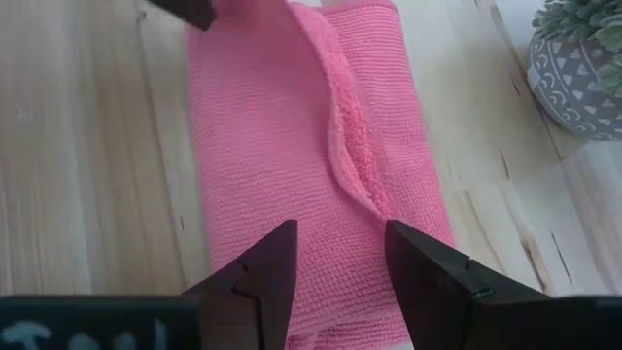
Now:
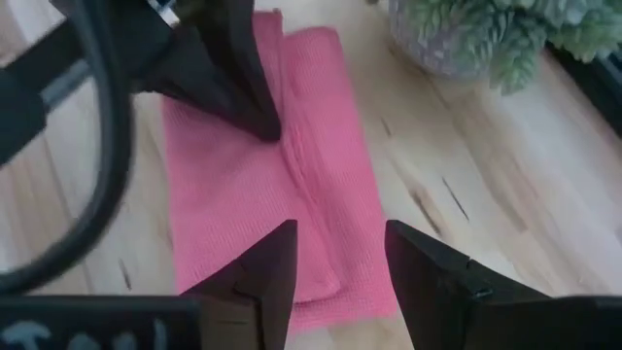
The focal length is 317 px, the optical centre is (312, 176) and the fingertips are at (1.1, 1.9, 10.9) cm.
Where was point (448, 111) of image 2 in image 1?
[561, 164]
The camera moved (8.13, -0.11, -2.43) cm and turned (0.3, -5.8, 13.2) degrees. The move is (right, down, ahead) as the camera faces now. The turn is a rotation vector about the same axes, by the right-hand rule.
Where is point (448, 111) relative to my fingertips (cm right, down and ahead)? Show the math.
Match in image 1: (561, 164)
Lens distortion: small
Corrected for the turn = (561, 164) rotated by (-0.3, 5.8, -13.2) degrees = (607, 99)
Disparity in x = 607 - 448 = 159 px
Pixels from centre = 607 - 312 = 295 px
Depth = (focal length × move right - pixels from centre × move ahead) / disparity = (317 × 8.13 - 295 × (-2.43)) / 159 = (2577.21 - (-716.85)) / 159 = 3294.06 / 159 = 20.7 cm
Right of the camera = (x - centre x) × depth / focal length = (448 - 312) × 20.7 / 317 = 8.9 cm
Down from the camera = (y - centre y) × depth / focal length = (111 - 176) × 20.7 / 317 = -4.2 cm
From the fingertips = (right, down, depth) - fingertips = (8.9, -4.2, 20.7) - (1.1, 1.9, 10.9) = (7.8, -6.1, 9.8) cm
Between the fingers? no
